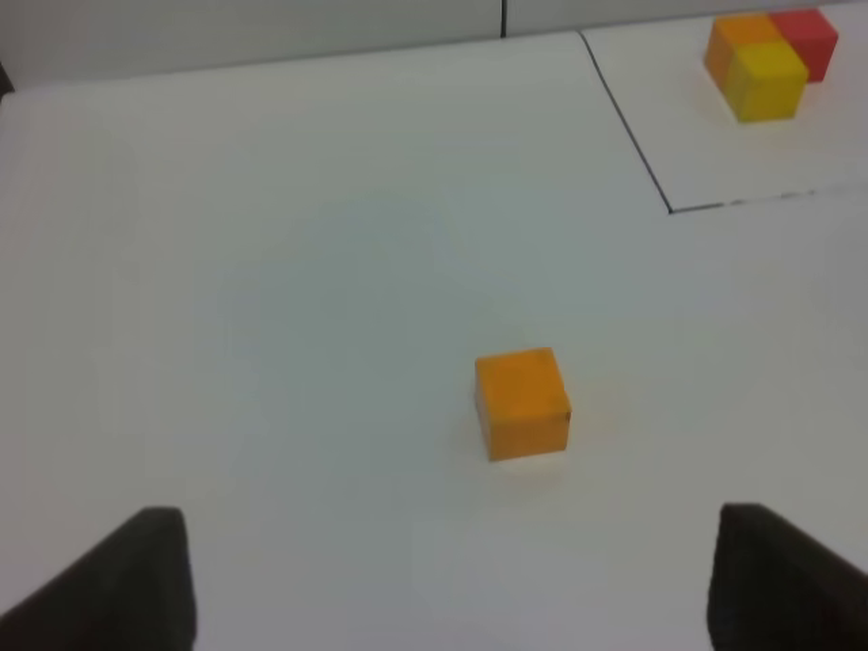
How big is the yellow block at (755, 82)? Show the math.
Physical span ≈ 5.6 cm
Edge pixels: (726, 85), (807, 77)
Span in the image = √((807 - 726)² + (85 - 77)²) = 81 px
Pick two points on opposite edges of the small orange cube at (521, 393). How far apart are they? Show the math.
Physical span ≈ 5.4 cm
Edge pixels: (514, 352), (532, 455)
Span in the image = √((532 - 514)² + (455 - 352)²) = 105 px
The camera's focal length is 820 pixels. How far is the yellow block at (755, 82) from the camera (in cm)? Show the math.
Distance = focal length × physical span / span in the image = 820 × 5.6 / 81 = 56.7 cm
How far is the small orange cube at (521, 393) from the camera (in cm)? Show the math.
Distance = focal length × physical span / span in the image = 820 × 5.4 / 105 = 42.2 cm
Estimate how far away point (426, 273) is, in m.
0.524
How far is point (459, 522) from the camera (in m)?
0.409
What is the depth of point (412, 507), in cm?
41.6
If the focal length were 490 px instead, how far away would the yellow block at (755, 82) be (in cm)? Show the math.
Distance = focal length × physical span / span in the image = 490 × 5.6 / 81 = 33.9 cm
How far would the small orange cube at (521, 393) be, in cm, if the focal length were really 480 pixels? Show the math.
Distance = focal length × physical span / span in the image = 480 × 5.4 / 105 = 24.7 cm
